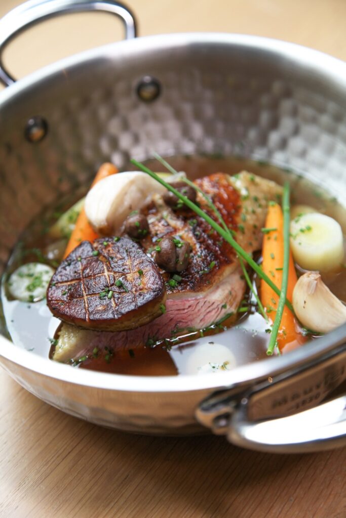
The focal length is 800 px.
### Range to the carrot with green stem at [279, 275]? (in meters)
0.365 m.

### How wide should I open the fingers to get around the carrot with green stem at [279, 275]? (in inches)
0.6 in.

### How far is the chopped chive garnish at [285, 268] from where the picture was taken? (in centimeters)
34.5 cm.

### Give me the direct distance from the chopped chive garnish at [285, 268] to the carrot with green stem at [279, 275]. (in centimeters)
2.0 cm.

